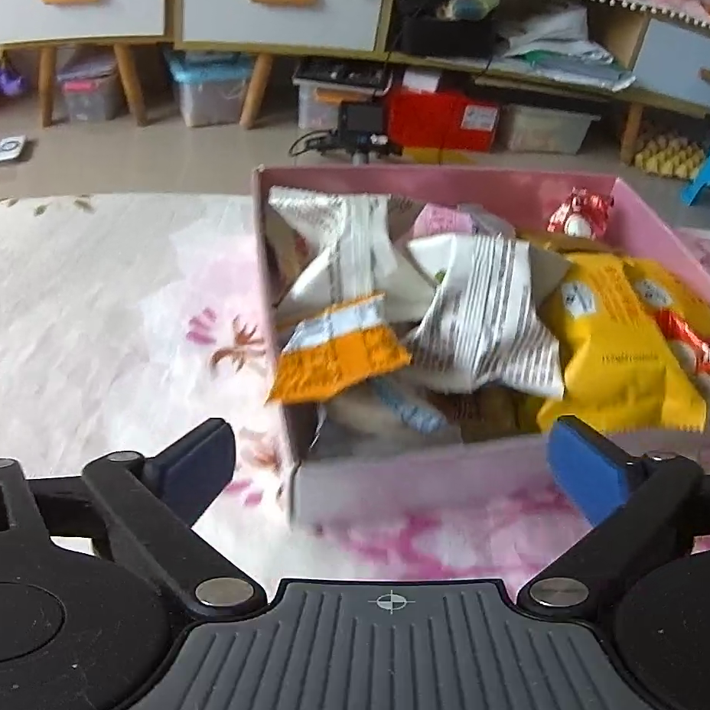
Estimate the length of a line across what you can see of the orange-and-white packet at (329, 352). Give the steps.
Real size ≈ 4.4 cm
Opposite edges: (275, 376), (389, 326)
Apparent size = sqrt((389 - 275)^2 + (376 - 326)^2) = 124 px
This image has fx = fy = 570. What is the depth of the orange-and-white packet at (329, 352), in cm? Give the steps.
Distance from the camera = focal length * real size / apparent size = 570 * 4.4 / 124 = 20.2 cm
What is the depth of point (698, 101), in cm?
114.1
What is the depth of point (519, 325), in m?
0.21
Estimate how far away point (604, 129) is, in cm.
134.3
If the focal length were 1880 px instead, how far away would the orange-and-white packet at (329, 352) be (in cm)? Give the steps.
Distance from the camera = focal length * real size / apparent size = 1880 * 4.4 / 124 = 66.7 cm
